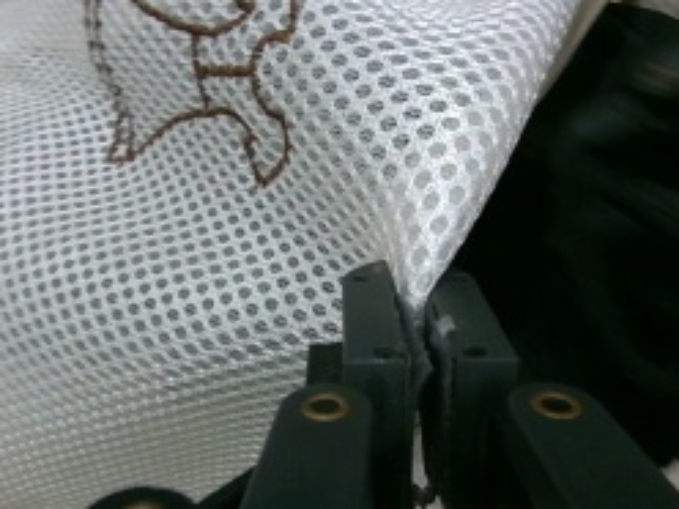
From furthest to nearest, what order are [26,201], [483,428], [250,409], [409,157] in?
[26,201]
[250,409]
[409,157]
[483,428]

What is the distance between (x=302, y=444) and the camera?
6.7cm

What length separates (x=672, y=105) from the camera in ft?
0.51

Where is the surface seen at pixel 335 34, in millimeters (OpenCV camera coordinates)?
(-1, -48, 131)

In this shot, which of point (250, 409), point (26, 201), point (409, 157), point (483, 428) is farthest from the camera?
point (26, 201)

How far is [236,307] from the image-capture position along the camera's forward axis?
0.14m

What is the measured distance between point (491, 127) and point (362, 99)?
26 millimetres

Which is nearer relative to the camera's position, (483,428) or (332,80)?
(483,428)

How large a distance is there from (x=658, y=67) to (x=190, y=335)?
0.14 metres

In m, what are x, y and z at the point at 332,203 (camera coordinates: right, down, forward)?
(-0.001, -0.011, 0.131)

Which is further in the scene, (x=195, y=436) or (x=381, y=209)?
(x=195, y=436)

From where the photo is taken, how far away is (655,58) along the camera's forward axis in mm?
155

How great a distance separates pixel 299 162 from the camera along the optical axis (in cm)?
13.8

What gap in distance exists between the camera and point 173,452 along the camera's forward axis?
0.532 ft

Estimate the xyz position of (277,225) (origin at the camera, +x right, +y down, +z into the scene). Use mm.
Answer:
(-15, -7, 144)

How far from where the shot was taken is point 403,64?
0.12 meters

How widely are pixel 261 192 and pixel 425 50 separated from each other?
5.3 cm

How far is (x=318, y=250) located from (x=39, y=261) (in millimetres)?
90

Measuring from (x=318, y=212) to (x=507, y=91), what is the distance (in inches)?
1.88

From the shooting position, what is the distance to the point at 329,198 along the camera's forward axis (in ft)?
0.43

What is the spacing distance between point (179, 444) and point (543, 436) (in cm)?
12.0

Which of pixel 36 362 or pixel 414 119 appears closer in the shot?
pixel 414 119

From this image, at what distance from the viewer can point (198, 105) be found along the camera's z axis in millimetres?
167
